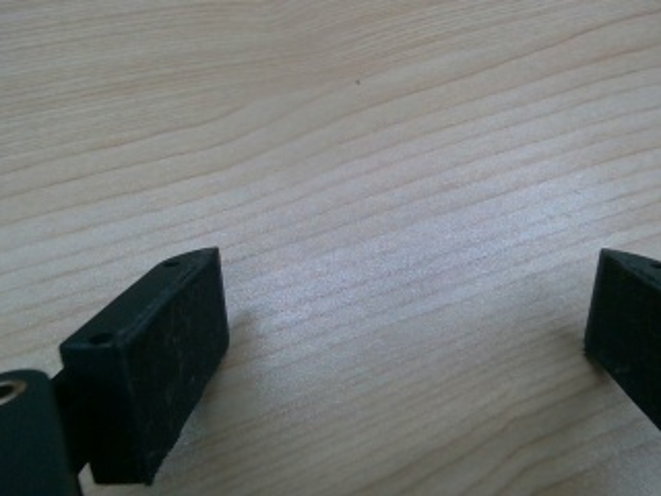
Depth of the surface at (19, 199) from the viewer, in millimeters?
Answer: 125 mm
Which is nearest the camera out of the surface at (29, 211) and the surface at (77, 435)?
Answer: The surface at (77, 435)
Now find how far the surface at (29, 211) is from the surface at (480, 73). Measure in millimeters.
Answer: 135 mm
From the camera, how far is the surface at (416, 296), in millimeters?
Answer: 105 mm
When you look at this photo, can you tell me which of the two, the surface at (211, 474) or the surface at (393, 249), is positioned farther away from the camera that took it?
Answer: The surface at (393, 249)
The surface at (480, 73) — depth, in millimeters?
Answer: 139 mm
